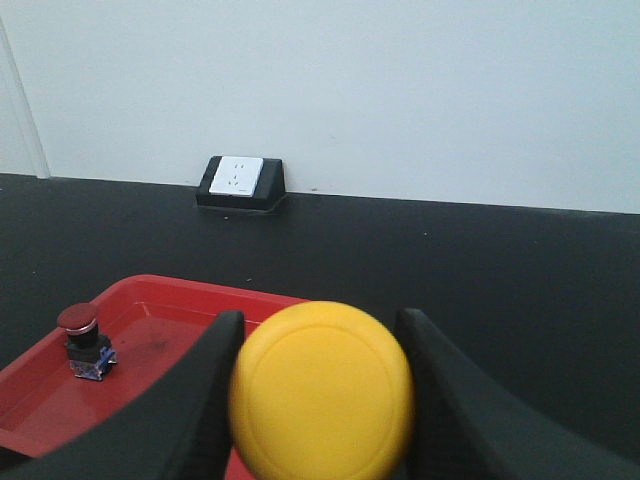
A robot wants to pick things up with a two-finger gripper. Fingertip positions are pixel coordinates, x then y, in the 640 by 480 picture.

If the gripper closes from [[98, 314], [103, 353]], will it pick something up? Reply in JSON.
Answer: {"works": true}

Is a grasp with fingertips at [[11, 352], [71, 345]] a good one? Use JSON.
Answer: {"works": false, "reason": "finger_hits_object"}

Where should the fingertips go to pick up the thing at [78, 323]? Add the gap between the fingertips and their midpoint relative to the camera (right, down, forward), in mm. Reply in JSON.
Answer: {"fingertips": [[54, 348], [115, 326]], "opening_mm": 59, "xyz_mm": [-240, 116, 516]}

